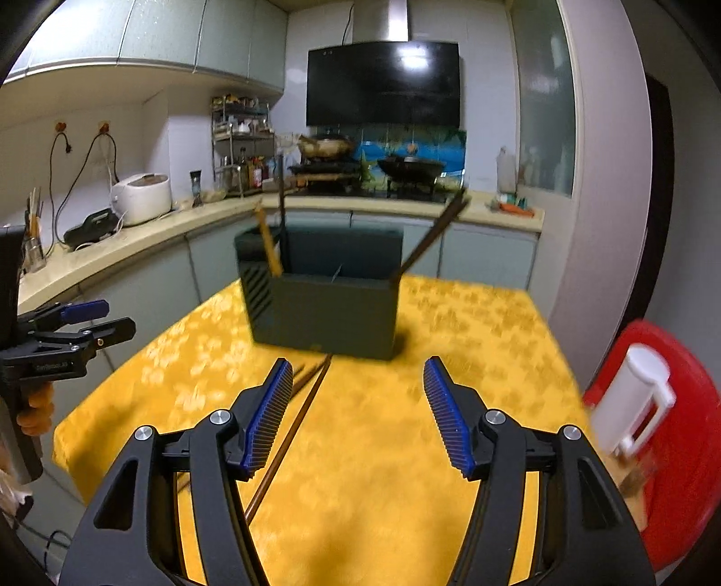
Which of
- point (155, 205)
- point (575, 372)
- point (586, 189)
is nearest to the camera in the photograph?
point (586, 189)

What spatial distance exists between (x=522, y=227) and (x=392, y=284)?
849 millimetres

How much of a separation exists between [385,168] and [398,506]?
47.87 inches

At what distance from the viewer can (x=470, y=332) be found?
42.1cm

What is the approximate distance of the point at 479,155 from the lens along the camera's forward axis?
1.277 meters

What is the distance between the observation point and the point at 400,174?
1.118 meters

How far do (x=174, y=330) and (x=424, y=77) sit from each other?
4.919 feet

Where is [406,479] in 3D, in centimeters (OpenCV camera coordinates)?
(4.4, 16.6, 20.9)

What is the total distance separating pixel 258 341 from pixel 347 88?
1.435m

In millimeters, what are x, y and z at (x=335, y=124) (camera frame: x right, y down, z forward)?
(-127, -949, 1327)

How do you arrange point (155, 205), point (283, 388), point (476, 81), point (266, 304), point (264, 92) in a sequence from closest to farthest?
point (283, 388), point (266, 304), point (155, 205), point (476, 81), point (264, 92)

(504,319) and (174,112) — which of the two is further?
(174,112)

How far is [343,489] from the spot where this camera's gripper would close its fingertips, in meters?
0.152

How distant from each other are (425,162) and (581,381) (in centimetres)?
109.9

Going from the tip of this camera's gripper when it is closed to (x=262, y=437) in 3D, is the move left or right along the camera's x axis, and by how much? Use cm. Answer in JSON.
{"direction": "left", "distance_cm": 3.2}

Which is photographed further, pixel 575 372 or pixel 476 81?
pixel 476 81

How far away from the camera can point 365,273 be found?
35.4 centimetres

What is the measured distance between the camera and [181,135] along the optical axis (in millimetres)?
991

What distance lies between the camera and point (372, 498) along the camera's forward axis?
193mm

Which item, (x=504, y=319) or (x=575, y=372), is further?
(x=575, y=372)

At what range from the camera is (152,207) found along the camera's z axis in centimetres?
87.7

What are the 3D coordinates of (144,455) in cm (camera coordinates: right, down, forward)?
(-6.0, 4.5, 5.1)

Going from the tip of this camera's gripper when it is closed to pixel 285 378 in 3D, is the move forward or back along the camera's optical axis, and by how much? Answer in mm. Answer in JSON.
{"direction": "back", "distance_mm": 20}

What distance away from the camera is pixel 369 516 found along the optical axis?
17.7cm

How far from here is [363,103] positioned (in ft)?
3.993

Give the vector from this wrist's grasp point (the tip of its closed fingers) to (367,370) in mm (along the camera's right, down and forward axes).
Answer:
(10, 59, 220)

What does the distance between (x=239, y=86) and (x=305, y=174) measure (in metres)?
0.719
